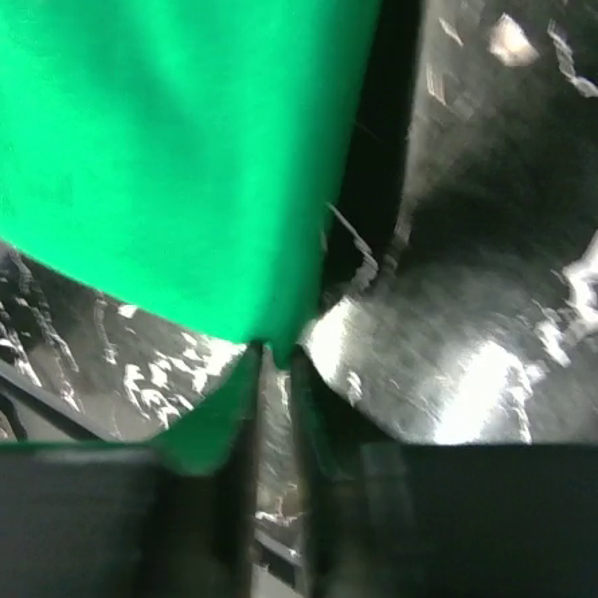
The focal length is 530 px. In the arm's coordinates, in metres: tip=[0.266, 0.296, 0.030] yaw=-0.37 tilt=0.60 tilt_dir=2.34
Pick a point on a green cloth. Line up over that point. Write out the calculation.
Green cloth: pixel (136, 118)
Spot straight below the gripper: (283, 344)
Gap right in the picture ≈ -0.039 m
Gap up in the picture ≈ 0.061 m
Picture right, in the arm's axes = (cos(yaw), sin(yaw)) = (cos(-0.37), sin(-0.37)) = (0.932, -0.362)
Picture up, in the arm's axes = (-sin(yaw), cos(yaw)) = (0.362, 0.932)
Move = gap right × picture right + gap up × picture up = -0.039 × (0.932, -0.362) + 0.061 × (0.362, 0.932) = (-0.014, 0.071) m
Target = tip + move = (0.266, 0.296) + (-0.014, 0.071) = (0.252, 0.367) m
Length of the move = √((-0.014)² + 0.071²) = 0.072 m
Already lined up (within 0.02 m)? 0.072 ≥ 0.02, so no
